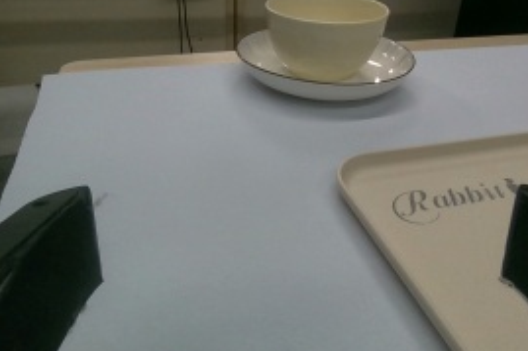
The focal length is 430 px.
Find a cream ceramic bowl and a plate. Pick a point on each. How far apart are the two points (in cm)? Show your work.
Cream ceramic bowl: pixel (324, 24), depth ~ 36.2 cm
Plate: pixel (391, 61), depth ~ 43.8 cm
Difference in the image plane ~ 8.2 cm
Depth difference = 43.8 - 36.2 = 7.6 cm
Distance = sqrt(difference in the image plane**2 + depth difference**2) = sqrt(8.2**2 + 7.6**2) = 11.2 cm
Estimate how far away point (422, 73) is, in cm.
46.9
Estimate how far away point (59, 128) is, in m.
0.345
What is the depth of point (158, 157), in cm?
31.3
